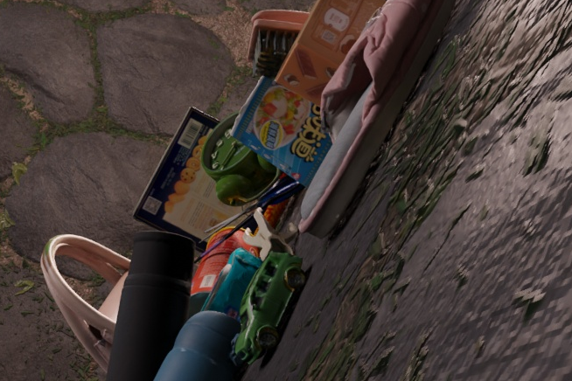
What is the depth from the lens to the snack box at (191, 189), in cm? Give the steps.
Edges: (215, 117), (157, 230)
True size across the line of sight ≈ 18.1 cm
Size in pixels = √((215 − 157)² + (230 − 117)²) = 127 px
Focal length ≈ 800 px
Depth = focal length × true size / size in pixels = 800 × 18.1 / 127 = 114.0 cm
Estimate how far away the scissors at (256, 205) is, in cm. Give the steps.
Edges: (213, 234), (291, 177)
True size across the line of sight ≈ 11.9 cm
Size in pixels = √((291 − 213)² + (234 − 177)²) = 97 px
Depth = focal length × true size / size in pixels = 800 × 11.9 / 97 = 98.1 cm
